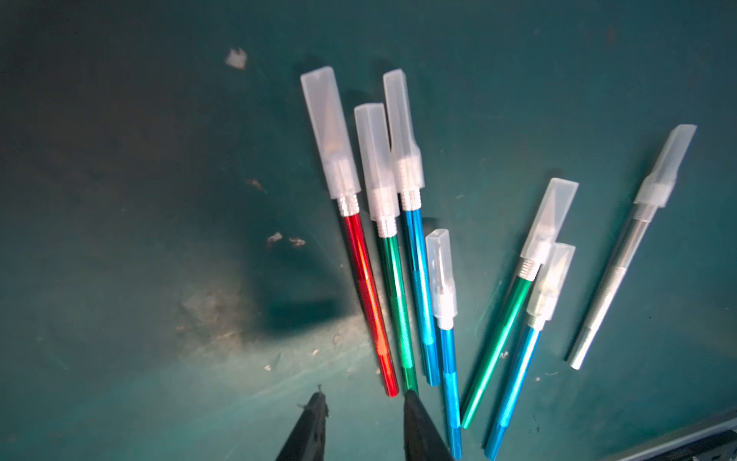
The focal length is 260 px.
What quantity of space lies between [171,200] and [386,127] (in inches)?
3.31

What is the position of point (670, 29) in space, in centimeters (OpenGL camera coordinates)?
(14.8, 9.8, -12.5)

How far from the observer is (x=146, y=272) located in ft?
0.321

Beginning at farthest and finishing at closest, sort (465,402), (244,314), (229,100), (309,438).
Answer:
(465,402)
(244,314)
(229,100)
(309,438)

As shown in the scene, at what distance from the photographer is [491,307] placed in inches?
5.74

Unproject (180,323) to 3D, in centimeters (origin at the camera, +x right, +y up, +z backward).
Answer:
(-7.6, -3.0, -10.6)

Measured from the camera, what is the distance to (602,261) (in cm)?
15.8

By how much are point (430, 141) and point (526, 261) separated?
0.267 feet

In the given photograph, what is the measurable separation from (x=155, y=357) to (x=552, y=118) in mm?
204

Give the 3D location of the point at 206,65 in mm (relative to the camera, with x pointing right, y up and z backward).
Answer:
(-53, 56, -86)

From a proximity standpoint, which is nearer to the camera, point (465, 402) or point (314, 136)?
point (314, 136)

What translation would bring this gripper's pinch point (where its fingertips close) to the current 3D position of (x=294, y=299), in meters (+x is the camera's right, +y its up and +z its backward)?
(-0.031, 0.027, -0.020)

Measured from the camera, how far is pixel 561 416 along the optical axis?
0.190 m

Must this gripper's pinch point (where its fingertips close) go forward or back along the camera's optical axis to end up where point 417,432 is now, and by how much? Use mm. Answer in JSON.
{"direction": "back", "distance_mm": 24}

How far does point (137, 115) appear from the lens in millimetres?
85

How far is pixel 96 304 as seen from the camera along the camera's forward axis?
0.317 feet

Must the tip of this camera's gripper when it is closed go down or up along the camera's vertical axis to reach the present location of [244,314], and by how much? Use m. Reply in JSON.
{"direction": "up", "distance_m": 0.022}

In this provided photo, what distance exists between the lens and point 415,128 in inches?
4.28

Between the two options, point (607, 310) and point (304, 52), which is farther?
point (607, 310)

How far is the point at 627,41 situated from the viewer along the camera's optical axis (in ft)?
0.399

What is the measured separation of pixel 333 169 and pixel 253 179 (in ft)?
0.100

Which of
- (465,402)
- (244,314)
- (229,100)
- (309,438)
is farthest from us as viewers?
(465,402)

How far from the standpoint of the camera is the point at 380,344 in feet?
0.419

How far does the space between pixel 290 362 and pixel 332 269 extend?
47 millimetres

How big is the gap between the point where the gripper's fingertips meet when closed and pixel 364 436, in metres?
0.074

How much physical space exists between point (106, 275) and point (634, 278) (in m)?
0.284
